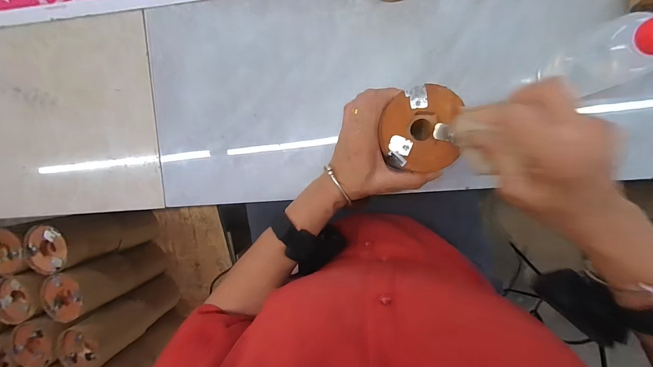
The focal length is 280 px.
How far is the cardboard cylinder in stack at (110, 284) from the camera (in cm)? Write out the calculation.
Endpoints: (42, 306), (166, 259)
Actual size: about 27.5 cm
Size in pixels = sqrt((166 - 42)^2 + (306 - 259)^2) = 133 px
Depth = focal length * actual size / size in pixels = 280 * 27.5 / 133 = 57.9 cm
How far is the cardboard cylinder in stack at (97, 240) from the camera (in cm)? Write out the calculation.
Endpoints: (25, 256), (153, 212)
Actual size: about 27.5 cm
Size in pixels = sqrt((153 - 25)^2 + (256 - 212)^2) = 135 px
Depth = focal length * actual size / size in pixels = 280 * 27.5 / 135 = 57.0 cm
